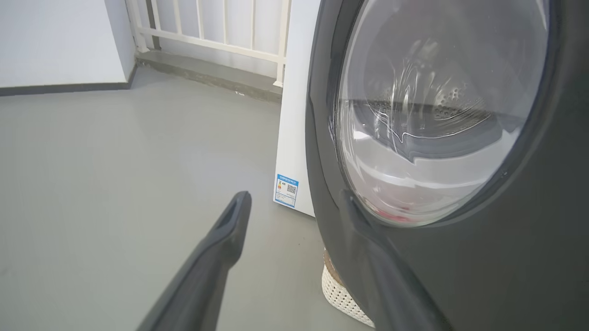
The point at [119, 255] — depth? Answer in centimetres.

Depth: 50.7 centimetres.

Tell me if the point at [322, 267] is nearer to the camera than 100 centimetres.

yes

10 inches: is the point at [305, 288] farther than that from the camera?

yes

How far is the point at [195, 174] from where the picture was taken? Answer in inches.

28.6 inches, roughly.

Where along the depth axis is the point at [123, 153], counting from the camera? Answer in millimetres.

Estimated at 734 millimetres.

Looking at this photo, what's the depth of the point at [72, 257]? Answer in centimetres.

48.4 centimetres.

